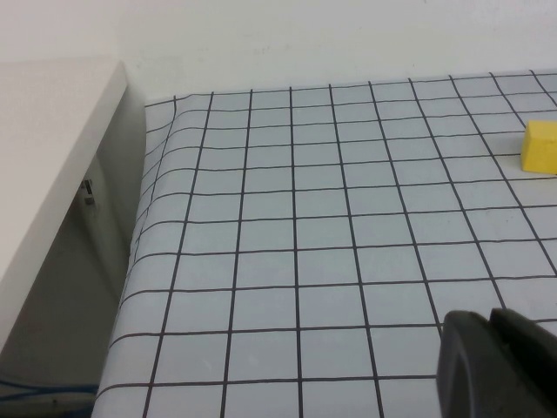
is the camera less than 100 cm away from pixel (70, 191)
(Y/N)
Y
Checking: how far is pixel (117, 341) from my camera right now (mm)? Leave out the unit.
385
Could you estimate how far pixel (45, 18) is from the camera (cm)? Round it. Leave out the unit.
63
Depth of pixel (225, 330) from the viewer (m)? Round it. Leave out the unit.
0.38
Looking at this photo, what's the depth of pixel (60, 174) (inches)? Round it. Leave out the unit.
18
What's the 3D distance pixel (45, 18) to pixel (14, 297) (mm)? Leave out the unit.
394
